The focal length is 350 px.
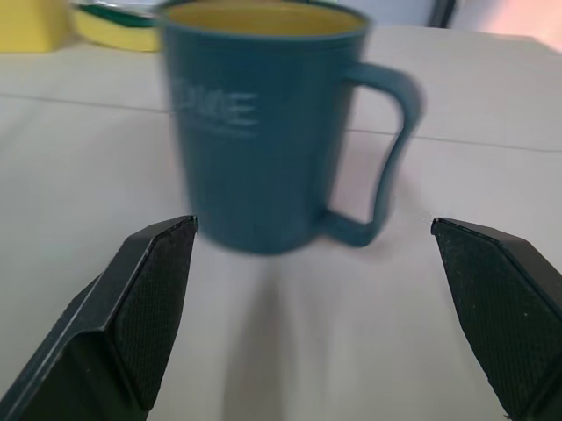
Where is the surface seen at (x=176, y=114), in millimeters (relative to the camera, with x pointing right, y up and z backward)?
(-37, 36, -130)

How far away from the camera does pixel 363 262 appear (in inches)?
6.35

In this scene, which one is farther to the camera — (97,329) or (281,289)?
(281,289)

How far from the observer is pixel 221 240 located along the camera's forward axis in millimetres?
161

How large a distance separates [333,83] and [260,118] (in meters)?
0.028

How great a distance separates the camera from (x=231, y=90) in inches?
4.29

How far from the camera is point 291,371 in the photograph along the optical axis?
12.4 cm

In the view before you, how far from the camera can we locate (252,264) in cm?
16.1

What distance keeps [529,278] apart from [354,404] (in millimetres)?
76

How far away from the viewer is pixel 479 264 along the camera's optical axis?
7.8 cm

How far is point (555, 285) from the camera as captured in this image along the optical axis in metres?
0.062

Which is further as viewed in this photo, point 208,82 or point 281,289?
point 281,289

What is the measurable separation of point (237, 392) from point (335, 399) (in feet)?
0.109

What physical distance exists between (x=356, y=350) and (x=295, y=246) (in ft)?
0.177

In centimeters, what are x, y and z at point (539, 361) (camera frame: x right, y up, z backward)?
(4.6, -2.7, -6.0)

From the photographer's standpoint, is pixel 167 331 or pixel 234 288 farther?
pixel 234 288

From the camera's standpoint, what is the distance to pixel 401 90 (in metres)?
0.121

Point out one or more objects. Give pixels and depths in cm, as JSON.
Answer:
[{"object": "mug", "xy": [264, 132], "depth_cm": 11.8}]
